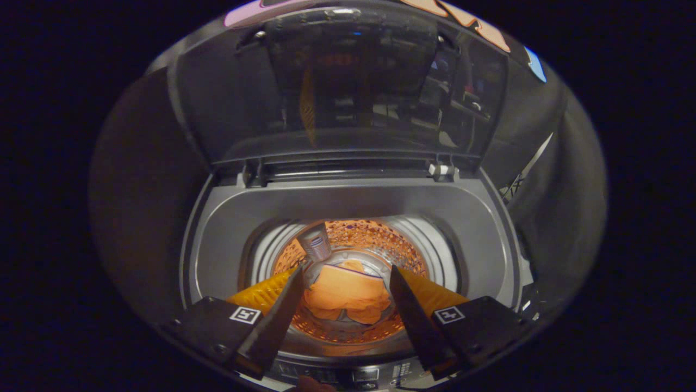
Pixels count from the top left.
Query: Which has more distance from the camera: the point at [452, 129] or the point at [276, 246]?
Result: point at [276, 246]
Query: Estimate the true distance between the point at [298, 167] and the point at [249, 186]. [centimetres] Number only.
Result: 6.4
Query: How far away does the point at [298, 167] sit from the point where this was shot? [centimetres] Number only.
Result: 19.4
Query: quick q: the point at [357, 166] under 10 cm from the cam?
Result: No
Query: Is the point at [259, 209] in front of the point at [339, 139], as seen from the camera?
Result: No
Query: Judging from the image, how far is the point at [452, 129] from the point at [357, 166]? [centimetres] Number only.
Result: 11.9
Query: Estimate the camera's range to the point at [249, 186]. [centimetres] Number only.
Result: 18.0
